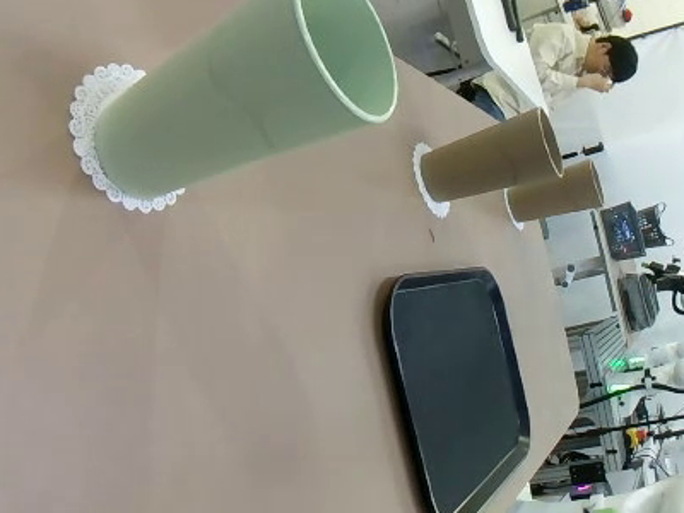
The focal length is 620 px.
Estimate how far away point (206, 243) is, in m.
0.381
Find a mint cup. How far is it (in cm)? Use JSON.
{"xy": [253, 82], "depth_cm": 25.2}
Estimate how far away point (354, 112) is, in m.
0.261
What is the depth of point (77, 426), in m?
0.269
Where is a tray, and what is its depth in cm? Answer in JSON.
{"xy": [460, 390], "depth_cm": 69.7}
